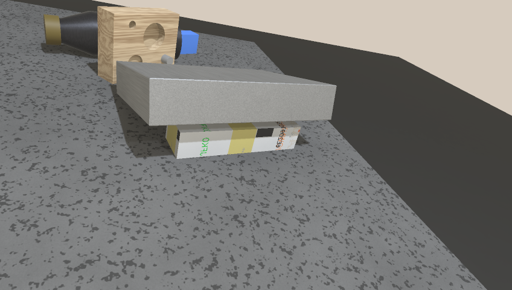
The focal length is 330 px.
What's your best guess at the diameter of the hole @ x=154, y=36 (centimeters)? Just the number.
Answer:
2.8
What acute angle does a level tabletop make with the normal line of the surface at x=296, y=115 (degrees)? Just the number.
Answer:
15
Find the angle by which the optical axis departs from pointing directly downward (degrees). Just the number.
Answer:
61
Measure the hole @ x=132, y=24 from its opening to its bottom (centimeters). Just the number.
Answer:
0.8
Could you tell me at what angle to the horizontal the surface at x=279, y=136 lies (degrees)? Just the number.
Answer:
90
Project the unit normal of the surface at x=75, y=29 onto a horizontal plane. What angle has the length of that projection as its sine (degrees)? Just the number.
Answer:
66
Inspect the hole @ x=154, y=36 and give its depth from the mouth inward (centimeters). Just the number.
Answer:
0.9
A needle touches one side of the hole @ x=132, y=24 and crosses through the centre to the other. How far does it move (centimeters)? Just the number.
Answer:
0.8
